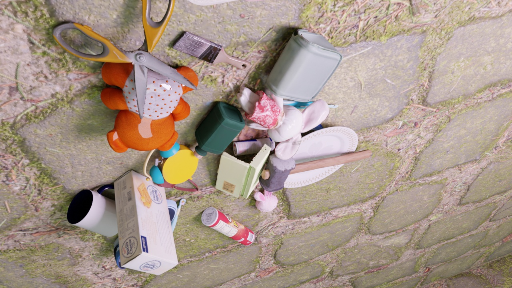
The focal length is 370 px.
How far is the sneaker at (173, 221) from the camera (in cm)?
93.4
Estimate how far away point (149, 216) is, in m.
0.754
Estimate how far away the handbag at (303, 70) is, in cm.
69.3
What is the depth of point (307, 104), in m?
0.808
